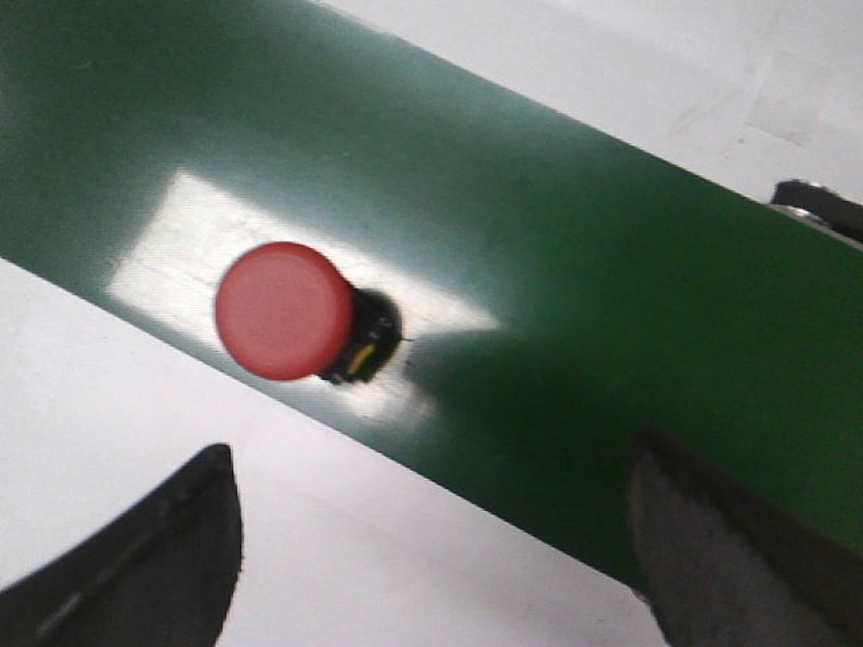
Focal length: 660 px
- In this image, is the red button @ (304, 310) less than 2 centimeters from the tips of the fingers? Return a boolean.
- false
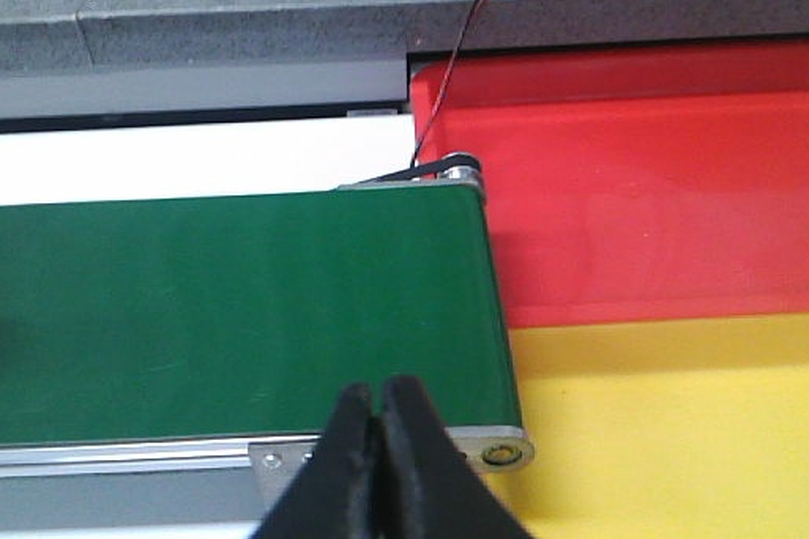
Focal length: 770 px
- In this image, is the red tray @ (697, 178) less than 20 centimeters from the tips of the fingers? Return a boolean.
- false
